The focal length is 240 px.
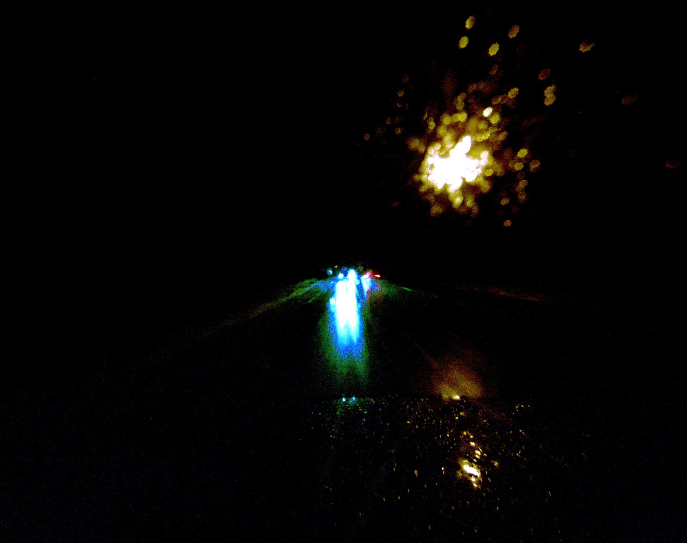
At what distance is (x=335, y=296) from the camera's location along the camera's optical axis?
16391mm

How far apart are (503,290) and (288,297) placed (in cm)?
1277

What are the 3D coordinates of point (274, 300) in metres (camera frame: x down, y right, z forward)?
(1.40, -3.73, 12.82)

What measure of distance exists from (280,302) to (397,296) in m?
6.82

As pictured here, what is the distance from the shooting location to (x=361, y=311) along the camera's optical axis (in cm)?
993

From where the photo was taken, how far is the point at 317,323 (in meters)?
8.08

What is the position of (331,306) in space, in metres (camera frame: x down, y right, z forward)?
(1.55, -0.64, 11.42)

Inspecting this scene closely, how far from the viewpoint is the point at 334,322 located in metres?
8.06

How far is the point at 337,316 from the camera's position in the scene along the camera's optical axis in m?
9.12

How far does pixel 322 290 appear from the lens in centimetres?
2040

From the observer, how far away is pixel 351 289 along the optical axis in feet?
67.6

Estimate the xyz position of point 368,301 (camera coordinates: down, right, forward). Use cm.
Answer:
(147, 125, 1295)

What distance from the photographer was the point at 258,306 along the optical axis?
35.2ft

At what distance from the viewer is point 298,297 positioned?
1570 centimetres
